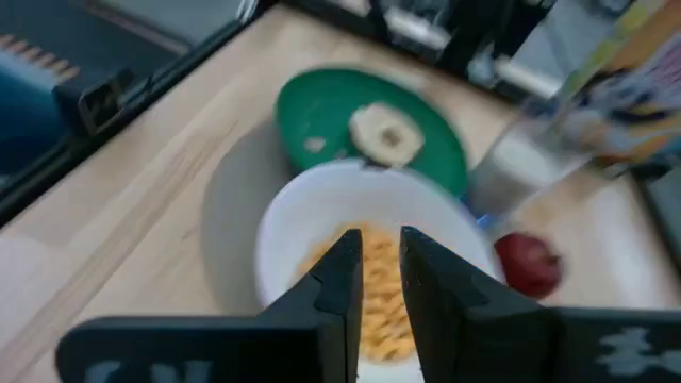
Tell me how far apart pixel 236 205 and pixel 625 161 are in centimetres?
62.9

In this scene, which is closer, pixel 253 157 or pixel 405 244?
pixel 405 244

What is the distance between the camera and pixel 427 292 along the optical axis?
0.078m

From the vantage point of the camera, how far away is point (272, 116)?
45.8 cm

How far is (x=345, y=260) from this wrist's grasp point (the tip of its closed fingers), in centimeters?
3.1

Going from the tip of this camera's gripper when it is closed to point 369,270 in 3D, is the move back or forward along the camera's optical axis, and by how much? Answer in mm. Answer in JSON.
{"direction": "forward", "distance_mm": 194}

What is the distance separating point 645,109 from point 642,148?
74 mm

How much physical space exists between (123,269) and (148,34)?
7.164 feet

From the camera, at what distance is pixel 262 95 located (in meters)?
0.480

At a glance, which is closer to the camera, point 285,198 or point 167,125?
point 285,198

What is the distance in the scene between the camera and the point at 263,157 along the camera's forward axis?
0.403 metres

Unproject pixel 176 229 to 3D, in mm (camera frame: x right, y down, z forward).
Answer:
(-153, 36, 318)

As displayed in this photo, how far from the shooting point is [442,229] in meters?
0.314

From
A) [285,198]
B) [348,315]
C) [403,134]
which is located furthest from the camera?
[403,134]

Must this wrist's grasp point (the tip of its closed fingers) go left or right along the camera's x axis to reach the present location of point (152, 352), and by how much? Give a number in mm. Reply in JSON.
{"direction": "left", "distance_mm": 30}

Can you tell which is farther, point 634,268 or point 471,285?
point 634,268

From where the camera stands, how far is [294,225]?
0.271 meters

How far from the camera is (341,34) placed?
67.2 centimetres

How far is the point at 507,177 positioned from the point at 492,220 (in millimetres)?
77

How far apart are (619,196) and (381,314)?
545mm

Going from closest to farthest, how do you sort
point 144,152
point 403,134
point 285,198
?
point 285,198 < point 144,152 < point 403,134

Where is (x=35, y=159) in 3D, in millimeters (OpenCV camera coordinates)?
(-288, -30, 320)

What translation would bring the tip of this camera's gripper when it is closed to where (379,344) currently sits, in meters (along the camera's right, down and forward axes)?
(0.020, 0.104, 0.164)

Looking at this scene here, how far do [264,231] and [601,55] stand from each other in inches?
21.63

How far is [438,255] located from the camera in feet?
0.271

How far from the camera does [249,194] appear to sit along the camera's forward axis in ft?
1.197

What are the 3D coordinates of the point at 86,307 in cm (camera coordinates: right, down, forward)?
(-19.3, 8.9, 25.7)
